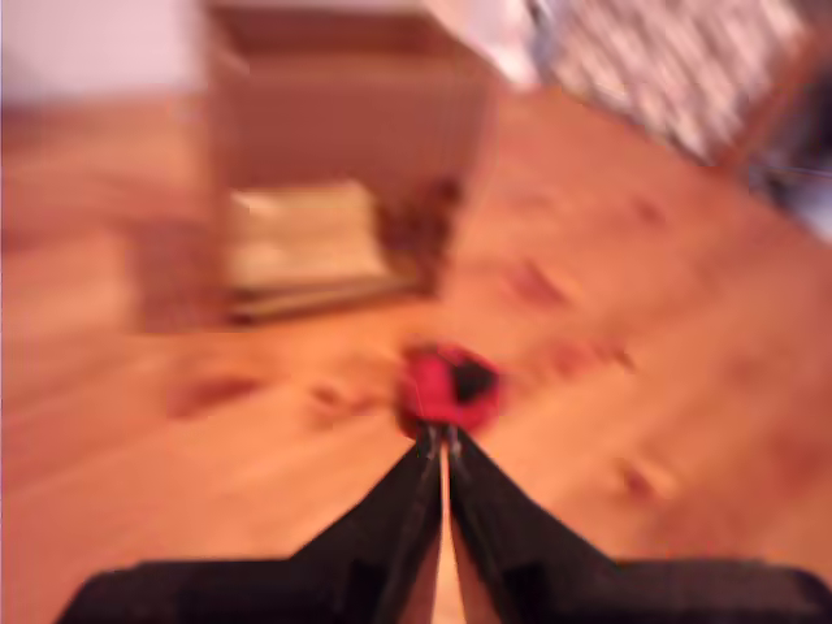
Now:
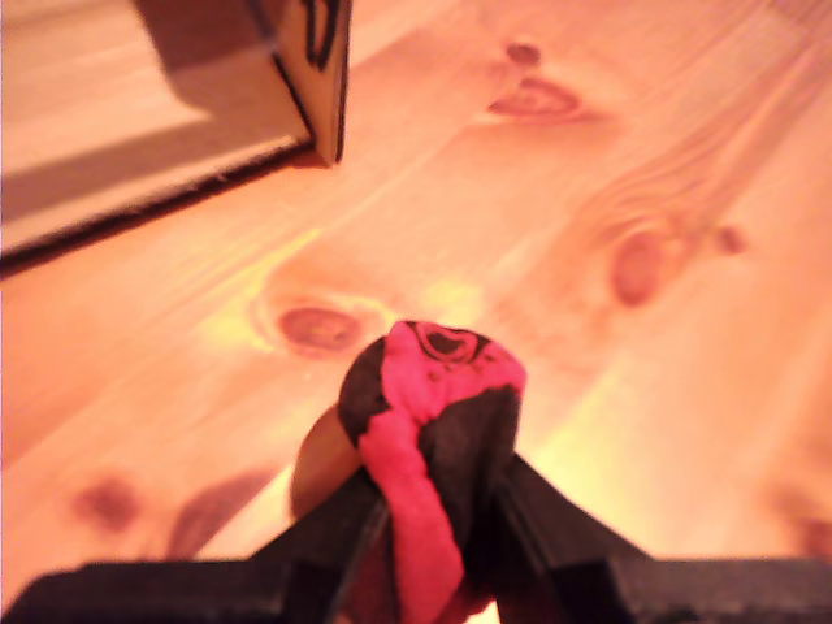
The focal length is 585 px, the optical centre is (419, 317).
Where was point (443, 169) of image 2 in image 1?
[482, 307]
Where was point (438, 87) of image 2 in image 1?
[487, 274]
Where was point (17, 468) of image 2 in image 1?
[293, 379]
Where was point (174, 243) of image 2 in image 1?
[359, 316]
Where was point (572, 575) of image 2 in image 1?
on the gripper
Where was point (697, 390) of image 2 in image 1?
[589, 415]
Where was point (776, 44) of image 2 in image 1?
[683, 279]
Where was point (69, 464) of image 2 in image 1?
[312, 382]
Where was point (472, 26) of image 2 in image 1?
[509, 251]
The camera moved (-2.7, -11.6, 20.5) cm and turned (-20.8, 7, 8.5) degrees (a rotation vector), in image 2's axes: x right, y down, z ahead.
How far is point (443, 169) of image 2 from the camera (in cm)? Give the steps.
Same point in image 1: (482, 307)
Lens distortion: small
Corrected for the turn = (482, 307) rotated by (20.8, -7, -8.5) degrees = (393, 80)
Shift in y = 80 - 169 = -89 px
Pixels from centre = 80 - 317 = -237 px
Depth = (focal length * move down - pixels from centre * move ahead) / shift = (585 * (-11.6) - (-237) * 20.5) / (-89) = (-6786 - (-4858.5)) / (-89) = -1927.5 / (-89) = 21.7 cm
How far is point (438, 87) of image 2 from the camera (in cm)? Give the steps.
Same point in image 1: (487, 274)
Lens distortion: small
Corrected for the turn = (487, 274) rotated by (20.8, -7, -8.5) degrees = (393, 40)
Shift in y = 40 - 87 = -47 px
Pixels from centre = 40 - 317 = -277 px
Depth = (focal length * move down - pixels from centre * move ahead) / shift = (585 * (-11.6) - (-277) * 20.5) / (-47) = (-6786 - (-5678.5)) / (-47) = -1107.5 / (-47) = 23.6 cm
